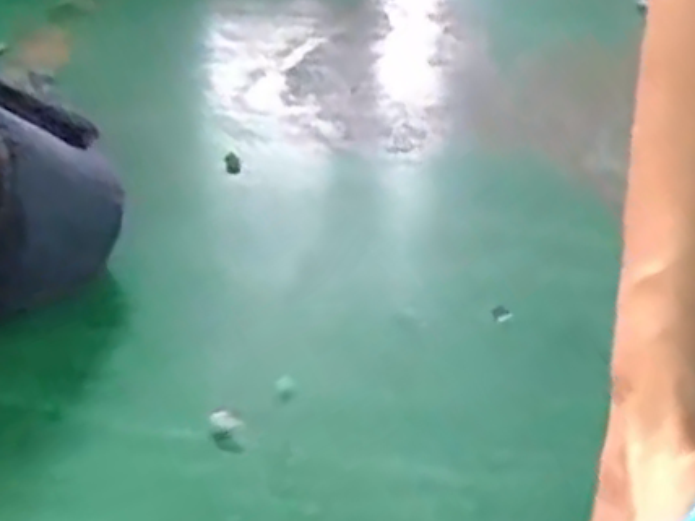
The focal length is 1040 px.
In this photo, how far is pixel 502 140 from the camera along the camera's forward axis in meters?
0.711

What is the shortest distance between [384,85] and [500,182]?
0.407 feet

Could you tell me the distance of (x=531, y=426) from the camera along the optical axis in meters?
0.542

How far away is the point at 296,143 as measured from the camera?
717 mm

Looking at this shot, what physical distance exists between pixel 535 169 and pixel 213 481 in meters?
0.304

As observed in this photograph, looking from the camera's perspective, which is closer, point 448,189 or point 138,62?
point 448,189

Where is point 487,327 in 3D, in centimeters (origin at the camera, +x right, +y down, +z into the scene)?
(8.0, 3.8, 59.6)

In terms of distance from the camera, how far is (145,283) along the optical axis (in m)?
0.623

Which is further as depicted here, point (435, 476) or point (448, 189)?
point (448, 189)

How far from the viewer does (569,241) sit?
0.640m

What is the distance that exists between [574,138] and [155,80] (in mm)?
301

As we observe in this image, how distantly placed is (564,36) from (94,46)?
13.97 inches

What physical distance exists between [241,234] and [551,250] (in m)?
0.193

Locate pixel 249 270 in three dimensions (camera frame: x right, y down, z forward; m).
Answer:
(-0.061, 0.006, 0.648)

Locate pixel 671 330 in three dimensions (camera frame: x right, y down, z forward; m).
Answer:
(0.115, 0.025, 0.369)

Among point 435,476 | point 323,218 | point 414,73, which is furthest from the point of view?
point 414,73

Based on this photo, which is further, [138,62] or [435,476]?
[138,62]

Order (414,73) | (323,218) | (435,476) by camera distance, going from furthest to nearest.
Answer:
(414,73)
(323,218)
(435,476)

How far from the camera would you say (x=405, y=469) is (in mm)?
531

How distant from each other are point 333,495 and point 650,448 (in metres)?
0.210

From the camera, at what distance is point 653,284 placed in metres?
0.374

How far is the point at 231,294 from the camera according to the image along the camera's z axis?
2.072ft

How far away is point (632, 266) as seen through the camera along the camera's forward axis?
39.0 cm
